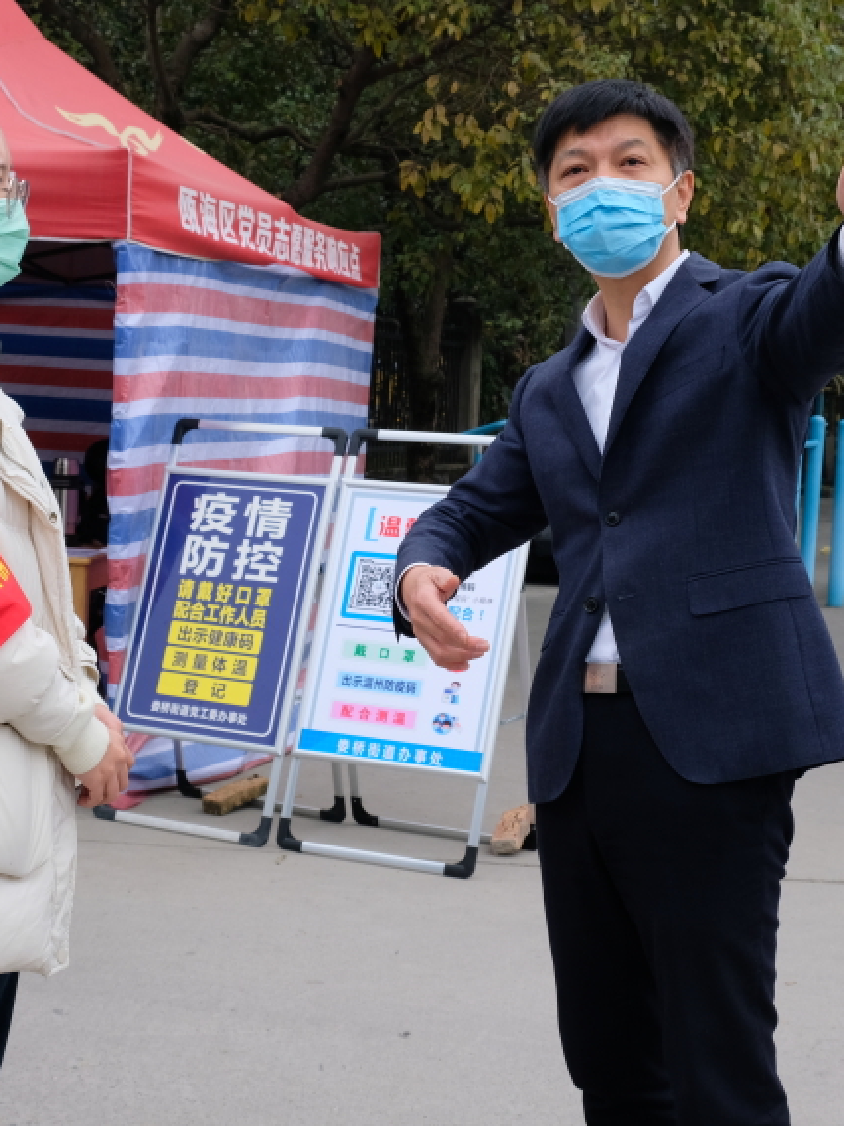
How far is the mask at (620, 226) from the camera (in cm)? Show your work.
Endpoints: (557, 227), (673, 227)
Physical size ≈ 14.1 cm
Size in pixels = 673 - 557 = 116 px
Focal length ≈ 1980 px
Depth = focal length · physical size / size in pixels = 1980 · 14.1 / 116 = 240.7 cm
